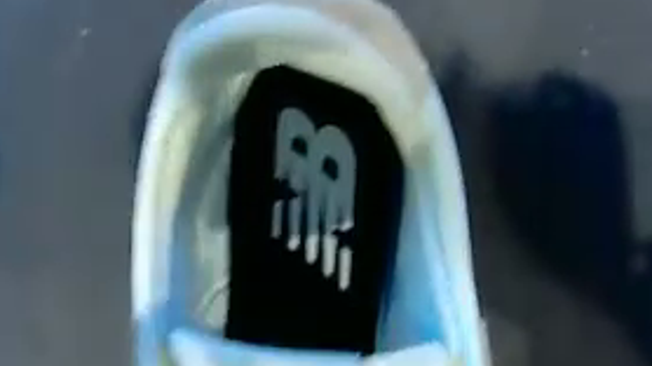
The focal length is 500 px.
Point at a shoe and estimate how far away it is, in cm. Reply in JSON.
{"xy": [303, 289], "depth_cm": 17.0}
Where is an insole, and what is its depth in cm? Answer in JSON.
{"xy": [313, 165], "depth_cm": 16.2}
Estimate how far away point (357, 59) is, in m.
0.10
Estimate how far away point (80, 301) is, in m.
0.22
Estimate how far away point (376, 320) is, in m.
0.17
